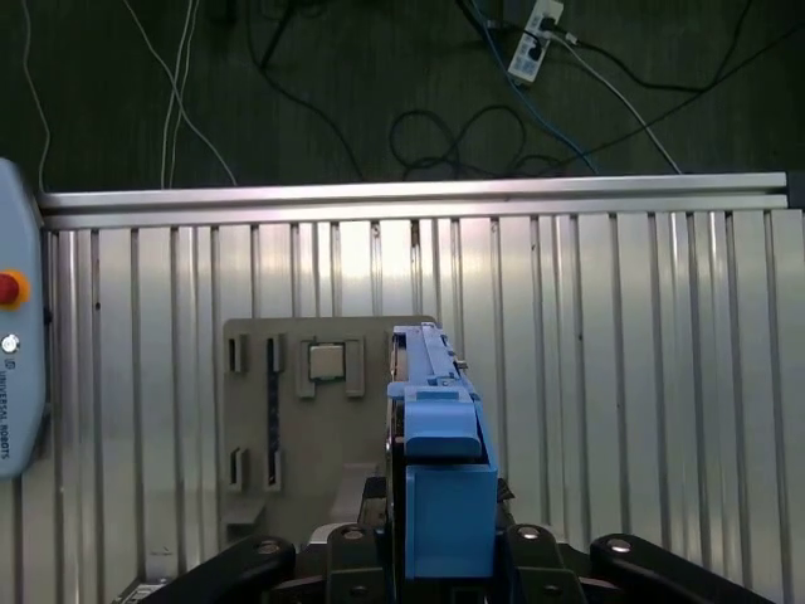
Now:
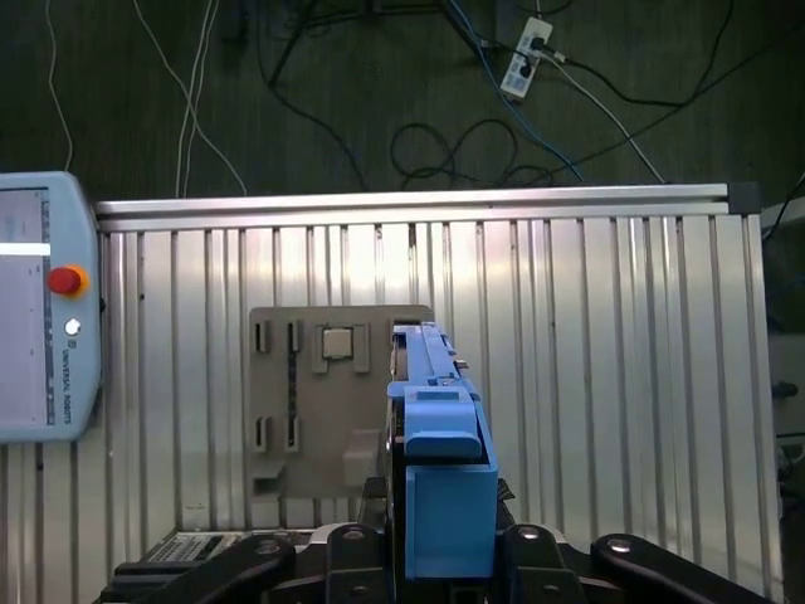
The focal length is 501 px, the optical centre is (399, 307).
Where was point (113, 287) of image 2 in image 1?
[63, 296]
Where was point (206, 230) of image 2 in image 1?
[173, 228]
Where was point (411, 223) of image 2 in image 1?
[414, 219]
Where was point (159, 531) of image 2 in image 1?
[118, 582]
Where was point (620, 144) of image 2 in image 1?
[636, 132]
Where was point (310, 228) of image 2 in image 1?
[294, 225]
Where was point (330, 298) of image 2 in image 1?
[318, 308]
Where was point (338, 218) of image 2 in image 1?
[328, 213]
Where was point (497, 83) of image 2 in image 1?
[504, 66]
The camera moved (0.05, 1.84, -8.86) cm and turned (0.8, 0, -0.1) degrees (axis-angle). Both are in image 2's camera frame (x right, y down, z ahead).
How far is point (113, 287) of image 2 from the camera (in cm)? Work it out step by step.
Match in image 1: (63, 296)
Lens distortion: small
Corrected for the turn = (63, 296) rotated by (-0.8, 0, 0.1) degrees = (63, 302)
Parallax in x = 63 − 113 = -50 px
Pixels from centre = 63 − 399 = -336 px
Depth = (focal length × move right − pixels from centre × move ahead) ÷ parallax = (501 × 0.05 − (-336) × (-8.86)) ÷ (-50) = (25.05 − 2976.96) ÷ (-50) = -2951.91 ÷ (-50) = 59.0 cm
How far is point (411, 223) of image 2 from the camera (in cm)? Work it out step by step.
Match in image 1: (414, 219)
Lens distortion: small
Corrected for the turn = (414, 219) rotated by (-0.8, 0, 0.1) degrees = (414, 226)
Parallax in x = 414 − 411 = 3 px, too small to triangulate
Depth by eye ≈ 59.0 cm
